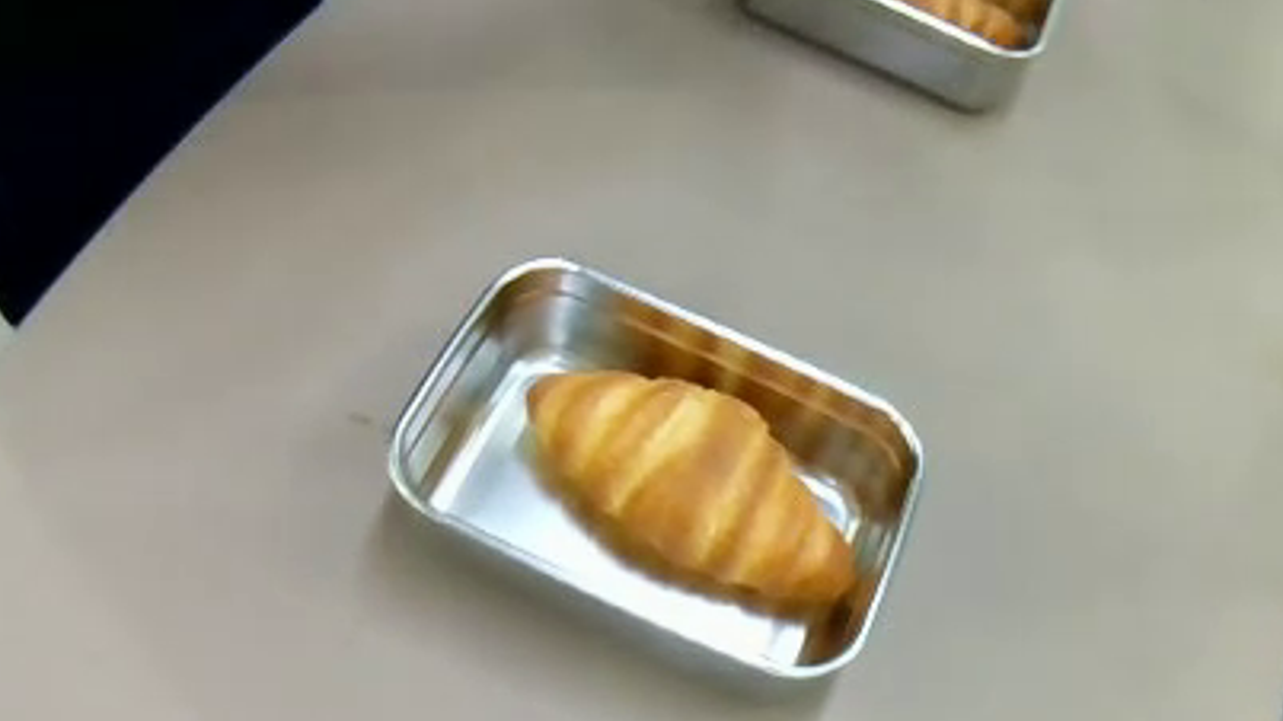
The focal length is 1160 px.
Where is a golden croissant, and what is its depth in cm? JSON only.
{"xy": [681, 473], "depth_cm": 43.6}
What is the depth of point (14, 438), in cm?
40.9
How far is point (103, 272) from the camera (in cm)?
45.4
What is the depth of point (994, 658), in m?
0.482
